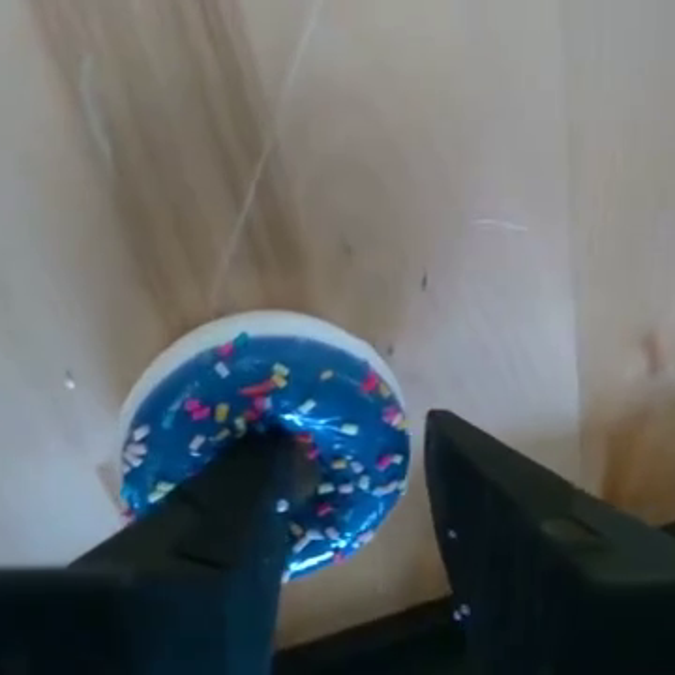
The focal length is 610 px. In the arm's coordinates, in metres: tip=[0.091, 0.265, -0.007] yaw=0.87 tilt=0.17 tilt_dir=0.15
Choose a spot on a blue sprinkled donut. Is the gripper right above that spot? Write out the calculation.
Blue sprinkled donut: pixel (334, 405)
Where the gripper would land: (359, 403)
Gap right in the image ~ -0.007 m
Gap up in the image ~ 0.007 m
Image right, in the arm's axes = (cos(yaw), sin(yaw)) = (cos(0.87), sin(0.87)) = (0.645, 0.764)
Image up, in the arm's axes = (-sin(yaw), cos(yaw)) = (-0.764, 0.645)
Move = gap right * image right + gap up * image up = -0.007 * (0.645, 0.764) + 0.007 * (-0.764, 0.645) = (-0.010, -0.001) m
New position = tip + move = (0.091, 0.265) + (-0.010, -0.001) = (0.081, 0.264) m
Length of the move = sqrt((-0.010)**2 + (-0.001)**2) = 0.010 m
Lined up (within 0.02 m)? 0.010 < 0.02, so yes
